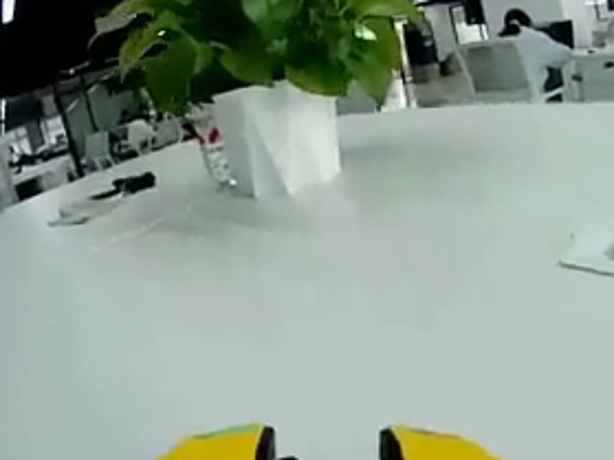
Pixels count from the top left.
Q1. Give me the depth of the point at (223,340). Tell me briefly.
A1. It's 10.1 in away.

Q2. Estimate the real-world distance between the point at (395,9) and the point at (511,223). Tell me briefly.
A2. Roughly 12.4 in in a straight line.

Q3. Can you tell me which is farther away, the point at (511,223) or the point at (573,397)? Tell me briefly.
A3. Looks like the point at (511,223).

